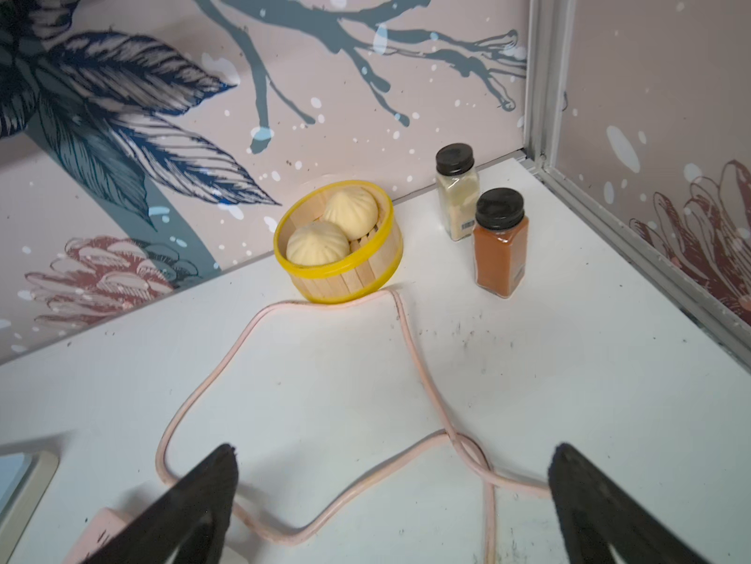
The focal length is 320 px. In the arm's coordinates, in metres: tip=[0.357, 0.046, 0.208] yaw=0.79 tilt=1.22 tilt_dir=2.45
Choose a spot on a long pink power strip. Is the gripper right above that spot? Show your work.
Long pink power strip: pixel (466, 447)
Where the gripper would land: (453, 539)
Gap right in the picture ≈ 0.019 m
Gap up in the picture ≈ 0.059 m
Picture right, in the arm's axes = (cos(yaw), sin(yaw)) = (cos(0.79), sin(0.79)) = (0.704, 0.710)
Picture up, in the arm's axes = (-sin(yaw), cos(yaw)) = (-0.710, 0.704)
Move = gap right · picture right + gap up · picture up = 0.019 · (0.704, 0.710) + 0.059 · (-0.710, 0.704) = (-0.029, 0.055) m
New position = tip + move = (0.357, 0.046) + (-0.029, 0.055) = (0.328, 0.101) m
Distance to move = √((-0.029)² + 0.055²) = 0.062 m
Lined up (within 0.02 m)? 0.062 ≥ 0.02, so no
